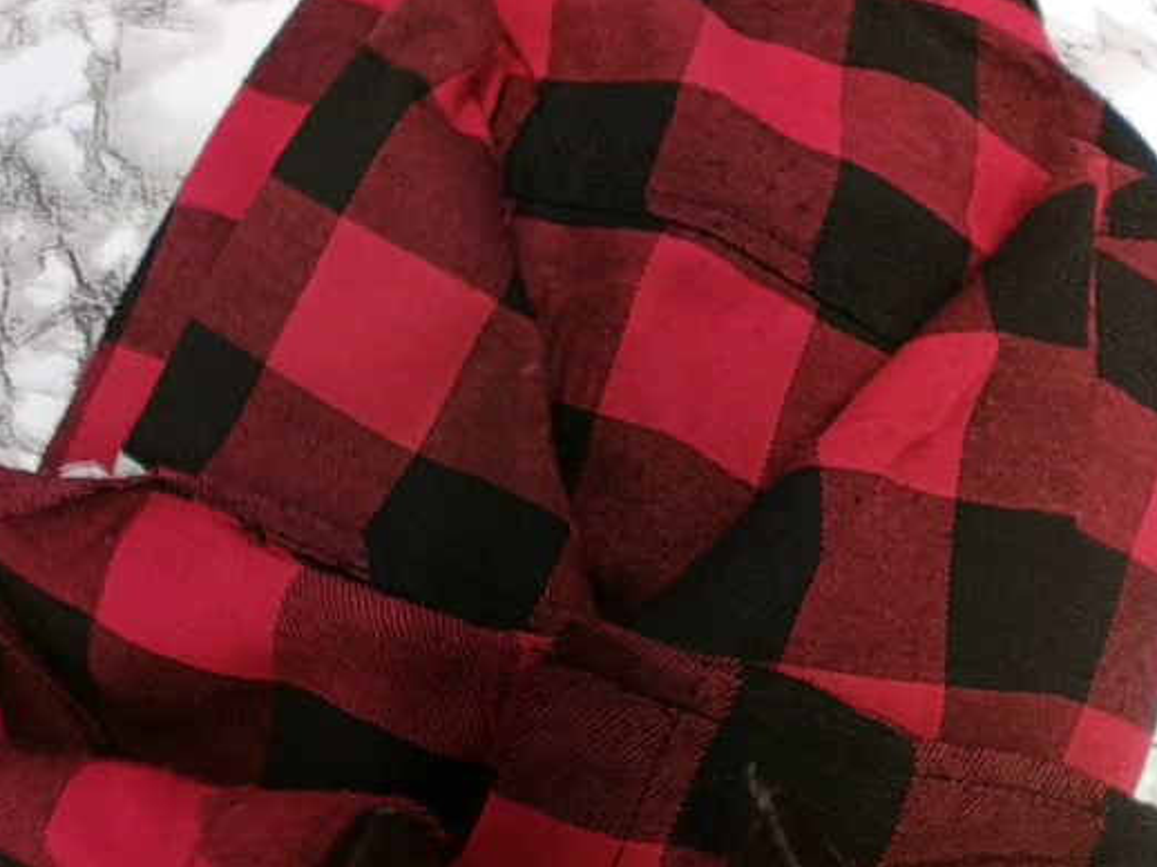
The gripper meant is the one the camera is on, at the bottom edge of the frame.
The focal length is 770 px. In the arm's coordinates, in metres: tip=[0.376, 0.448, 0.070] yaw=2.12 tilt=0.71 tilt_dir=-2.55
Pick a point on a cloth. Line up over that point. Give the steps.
Cloth: pixel (655, 369)
Going straight down, the gripper lands at: (563, 825)
Offset right in the picture ≈ 0.019 m
Offset up in the picture ≈ 0.080 m
Picture right, in the arm's axes = (cos(yaw), sin(yaw)) = (cos(2.12), sin(2.12)) = (-0.522, 0.853)
Picture up, in the arm's axes = (-sin(yaw), cos(yaw)) = (-0.853, -0.522)
Move = offset right × picture right + offset up × picture up = 0.019 × (-0.522, 0.853) + 0.080 × (-0.853, -0.522) = (-0.078, -0.026) m
Goal = tip + move = (0.376, 0.448) + (-0.078, -0.026) = (0.298, 0.422) m
Length of the move = √((-0.078)² + (-0.026)²) = 0.082 m
Lined up already (within 0.02 m)? 0.082 ≥ 0.02, so no
